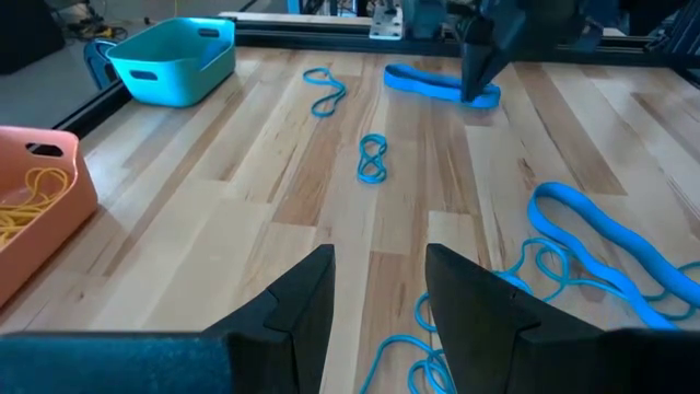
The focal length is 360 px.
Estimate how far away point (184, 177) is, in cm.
32.6
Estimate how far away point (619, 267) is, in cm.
25.1
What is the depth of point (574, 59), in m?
0.521
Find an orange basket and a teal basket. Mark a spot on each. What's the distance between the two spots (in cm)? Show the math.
Orange basket: at (35, 242), depth ~ 23.6 cm
Teal basket: at (186, 39), depth ~ 50.0 cm
Offset in the image plane ~ 25.7 cm
Depth offset = 50.0 - 23.6 = 26.4 cm
Distance = sqrt(offset in the image plane**2 + depth offset**2) = sqrt(25.7**2 + 26.4**2) = 36.8 cm
